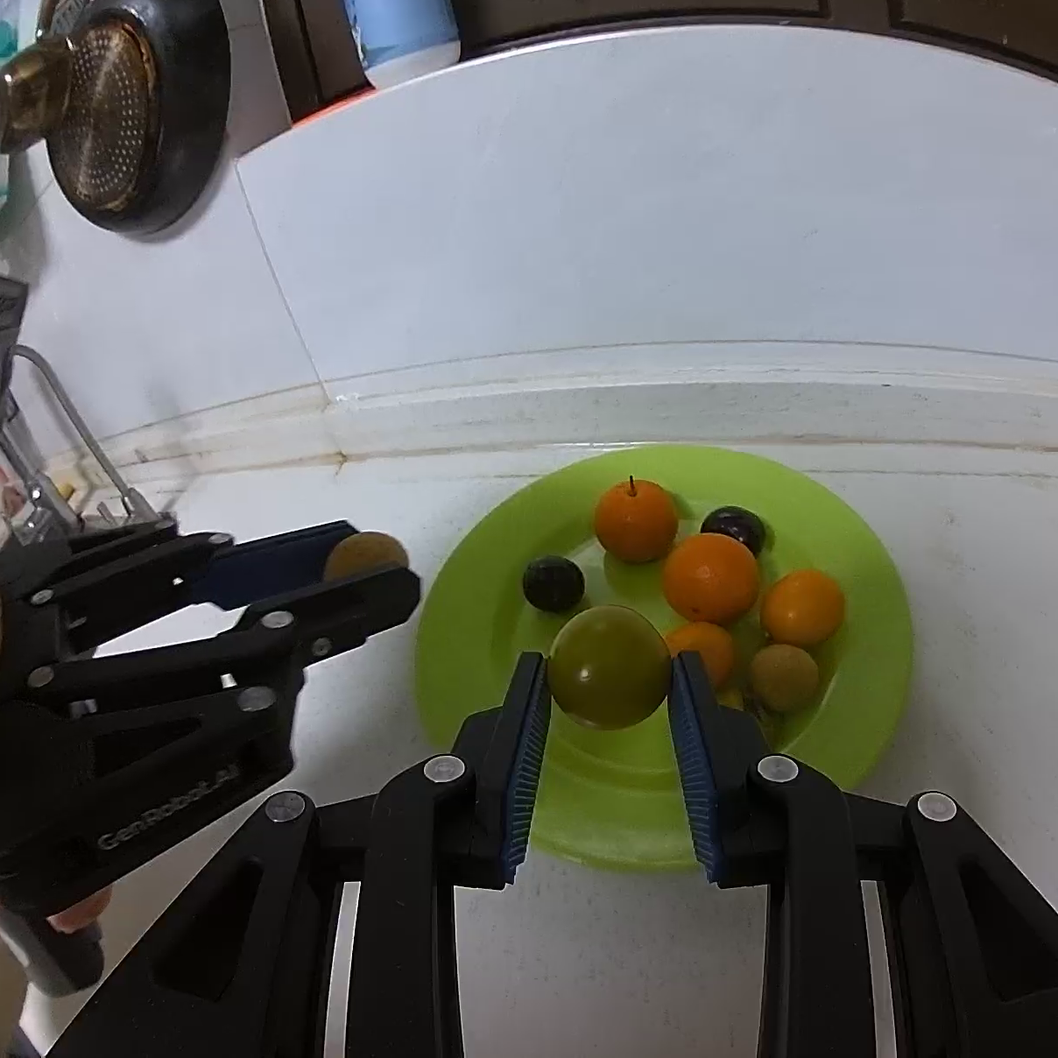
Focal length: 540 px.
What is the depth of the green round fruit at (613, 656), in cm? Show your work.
True size ≈ 2.6 cm
Endpoints: (591, 726), (628, 609)
Size in the image = √((628 − 591)² + (726 − 609)²) = 123 px
Distance = focal length × true size / size in the image = 540 × 2.6 / 123 = 11.4 cm
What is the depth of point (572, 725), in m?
0.205
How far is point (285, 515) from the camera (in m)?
0.345
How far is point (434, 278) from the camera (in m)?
0.286
